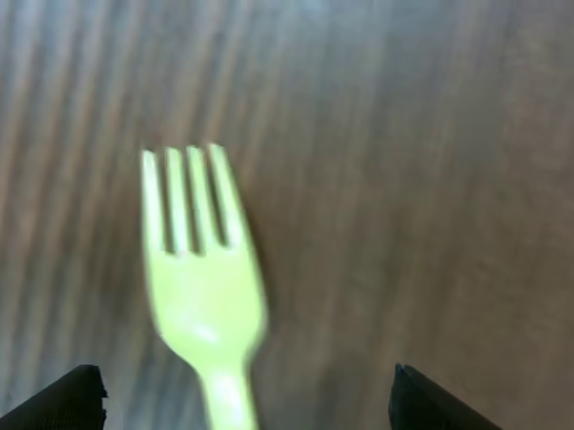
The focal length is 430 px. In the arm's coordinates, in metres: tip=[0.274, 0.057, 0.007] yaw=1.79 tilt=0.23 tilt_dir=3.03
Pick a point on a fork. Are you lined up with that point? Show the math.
Fork: at (203, 290)
Going straight down, the gripper lands at: (243, 362)
Offset right in the image ~ -0.010 m
Offset up in the image ~ 0.021 m
Image right, in the arm's axes = (cos(yaw), sin(yaw)) = (cos(1.79), sin(1.79)) = (-0.217, 0.976)
Image up, in the arm's axes = (-sin(yaw), cos(yaw)) = (-0.976, -0.217)
Move = offset right * image right + offset up * image up = -0.010 * (-0.217, 0.976) + 0.021 * (-0.976, -0.217) = (-0.018, -0.014) m
Goal = tip + move = (0.274, 0.057) + (-0.018, -0.014) = (0.256, 0.043) m
Distance to move = sqrt((-0.018)**2 + (-0.014)**2) = 0.023 m
Lined up (within 0.02 m)? 0.023 >= 0.02, so no
